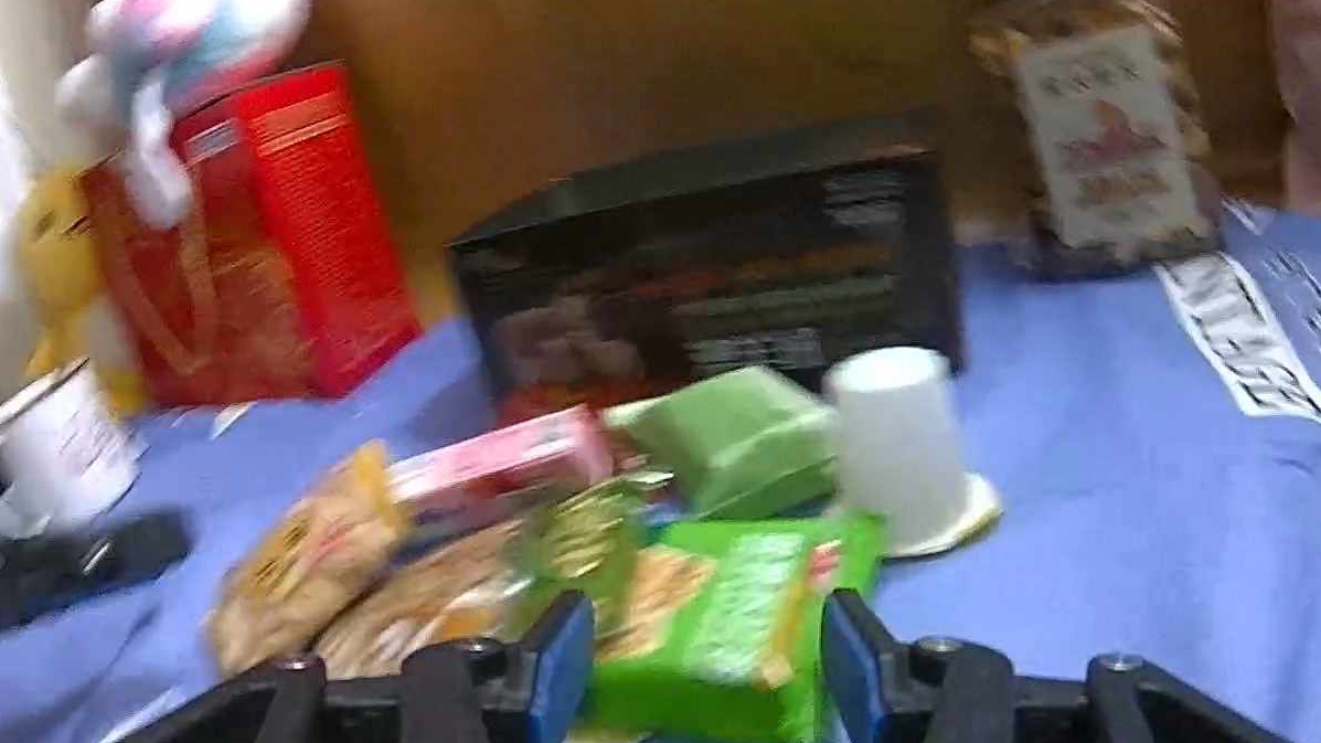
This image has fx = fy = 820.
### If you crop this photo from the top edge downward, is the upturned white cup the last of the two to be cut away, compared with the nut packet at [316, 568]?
no

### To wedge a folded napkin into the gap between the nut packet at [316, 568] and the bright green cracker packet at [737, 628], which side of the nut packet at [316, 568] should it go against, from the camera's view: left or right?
right

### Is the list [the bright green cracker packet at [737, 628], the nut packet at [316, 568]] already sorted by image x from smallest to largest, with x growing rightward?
no

